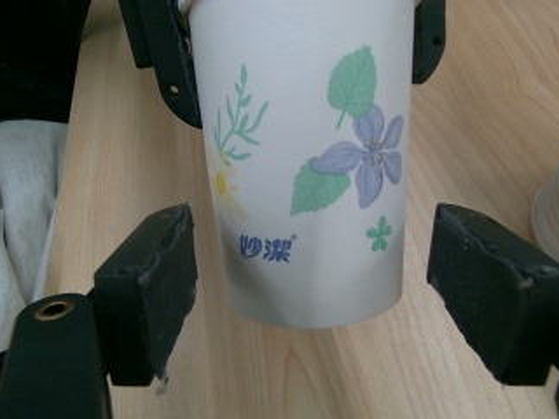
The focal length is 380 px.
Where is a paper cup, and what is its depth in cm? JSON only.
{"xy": [304, 61], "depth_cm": 8.6}
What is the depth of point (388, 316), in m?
0.180
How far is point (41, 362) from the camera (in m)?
0.053
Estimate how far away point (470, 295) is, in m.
0.077
